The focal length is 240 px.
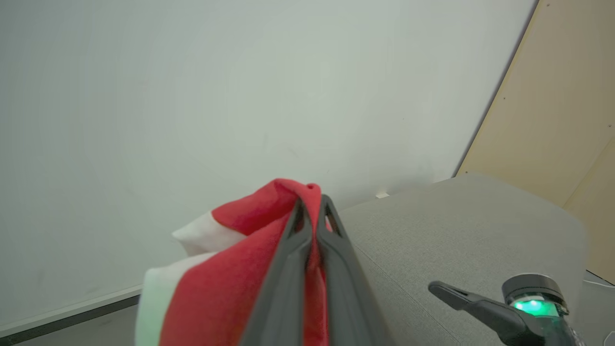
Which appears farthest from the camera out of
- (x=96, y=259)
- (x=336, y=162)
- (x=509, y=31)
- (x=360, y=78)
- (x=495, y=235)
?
(x=509, y=31)

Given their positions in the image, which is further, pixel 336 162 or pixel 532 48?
pixel 532 48

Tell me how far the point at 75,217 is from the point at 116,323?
34.0cm

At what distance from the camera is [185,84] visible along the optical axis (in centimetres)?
49.6

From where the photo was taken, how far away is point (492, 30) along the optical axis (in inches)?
41.84

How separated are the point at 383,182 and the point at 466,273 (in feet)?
2.172

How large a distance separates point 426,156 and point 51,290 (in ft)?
4.999

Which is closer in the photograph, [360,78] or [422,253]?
[422,253]

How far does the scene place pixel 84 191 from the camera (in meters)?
0.472

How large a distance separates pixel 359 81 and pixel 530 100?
3.479 ft

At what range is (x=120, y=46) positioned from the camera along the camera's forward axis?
16.07 inches

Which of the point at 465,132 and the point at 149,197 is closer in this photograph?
the point at 149,197

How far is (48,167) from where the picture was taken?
0.421 m

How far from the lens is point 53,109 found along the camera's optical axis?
0.390 metres

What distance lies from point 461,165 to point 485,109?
14.70 inches

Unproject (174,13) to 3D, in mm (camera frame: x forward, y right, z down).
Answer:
(431, -255, -324)

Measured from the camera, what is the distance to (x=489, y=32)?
105.2 cm

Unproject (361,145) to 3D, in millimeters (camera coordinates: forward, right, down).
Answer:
(916, 205, -148)

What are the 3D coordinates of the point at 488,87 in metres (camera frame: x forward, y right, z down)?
(1.314, 1.034, -0.553)

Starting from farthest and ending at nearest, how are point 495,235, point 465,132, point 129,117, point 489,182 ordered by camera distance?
point 465,132 → point 489,182 → point 495,235 → point 129,117

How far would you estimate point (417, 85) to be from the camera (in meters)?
0.939

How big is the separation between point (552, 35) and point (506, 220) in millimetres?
1023

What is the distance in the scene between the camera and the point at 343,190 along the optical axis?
98.8 cm
